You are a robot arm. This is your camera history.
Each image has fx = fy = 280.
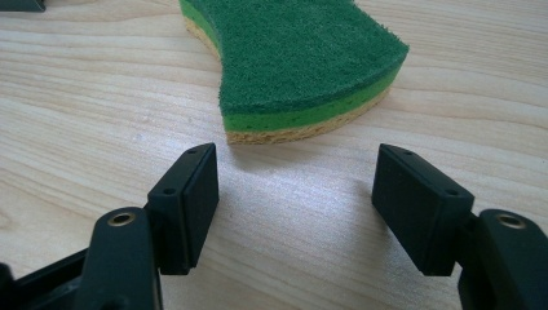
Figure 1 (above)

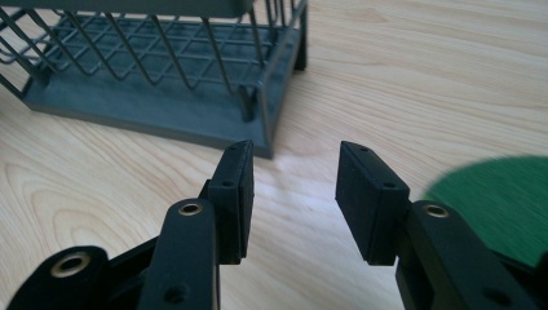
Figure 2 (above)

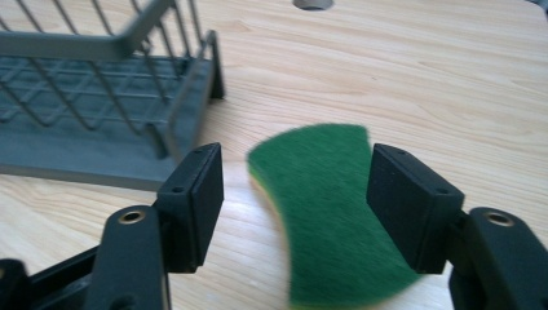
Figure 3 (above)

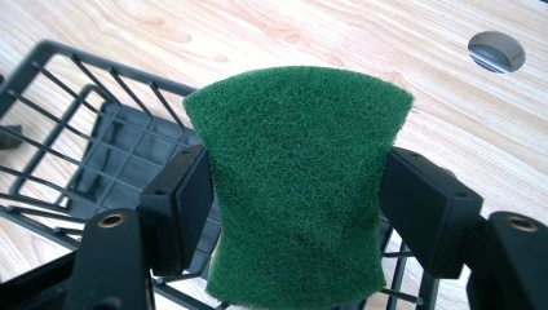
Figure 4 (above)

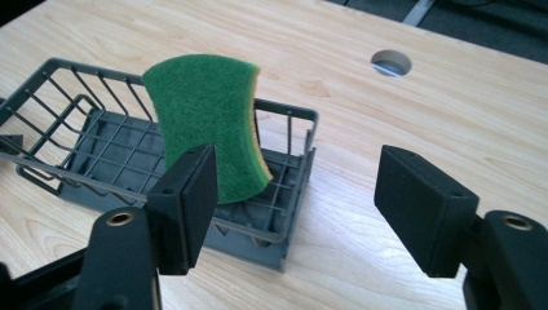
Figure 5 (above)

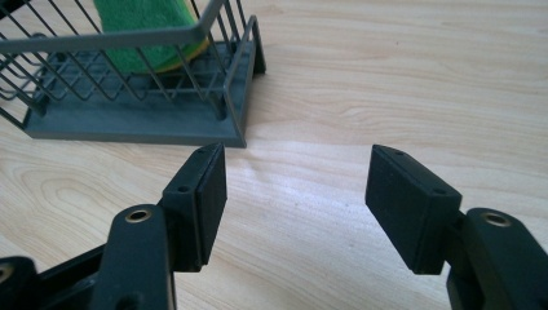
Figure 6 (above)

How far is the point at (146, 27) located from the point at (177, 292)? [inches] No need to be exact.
Approximately 7 inches.
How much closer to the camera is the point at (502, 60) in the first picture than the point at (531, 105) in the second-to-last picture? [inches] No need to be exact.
7 inches.
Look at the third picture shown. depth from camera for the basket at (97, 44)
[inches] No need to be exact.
Approximately 4 inches.
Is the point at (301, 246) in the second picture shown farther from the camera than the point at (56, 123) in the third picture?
No.
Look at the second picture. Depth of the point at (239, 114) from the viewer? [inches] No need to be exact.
Approximately 7 inches.
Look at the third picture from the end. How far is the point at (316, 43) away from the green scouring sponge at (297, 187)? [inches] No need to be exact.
Approximately 9 inches.
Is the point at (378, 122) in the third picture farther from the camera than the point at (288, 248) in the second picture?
Yes.
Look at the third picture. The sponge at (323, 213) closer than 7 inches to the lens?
Yes.
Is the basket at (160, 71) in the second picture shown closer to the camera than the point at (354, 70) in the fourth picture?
Yes.
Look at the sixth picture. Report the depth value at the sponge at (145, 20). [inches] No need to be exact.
Approximately 8 inches.
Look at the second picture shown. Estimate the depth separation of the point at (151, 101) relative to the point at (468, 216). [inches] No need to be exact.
Approximately 3 inches.
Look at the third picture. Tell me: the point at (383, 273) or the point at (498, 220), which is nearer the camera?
The point at (498, 220).
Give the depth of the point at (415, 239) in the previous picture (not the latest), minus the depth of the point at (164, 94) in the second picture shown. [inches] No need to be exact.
-5 inches.
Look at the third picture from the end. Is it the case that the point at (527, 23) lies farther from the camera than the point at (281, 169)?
Yes.
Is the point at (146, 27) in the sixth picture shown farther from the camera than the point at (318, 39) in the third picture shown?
No.
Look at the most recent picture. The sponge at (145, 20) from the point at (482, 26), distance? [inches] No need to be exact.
Approximately 12 inches.
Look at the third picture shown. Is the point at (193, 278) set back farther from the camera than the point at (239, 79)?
No.
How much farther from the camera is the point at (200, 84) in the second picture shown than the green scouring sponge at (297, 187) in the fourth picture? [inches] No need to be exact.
4 inches.
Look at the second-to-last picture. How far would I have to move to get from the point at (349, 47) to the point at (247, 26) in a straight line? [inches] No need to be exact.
Approximately 6 inches.
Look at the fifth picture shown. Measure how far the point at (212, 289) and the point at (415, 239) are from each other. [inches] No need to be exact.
Approximately 8 inches.
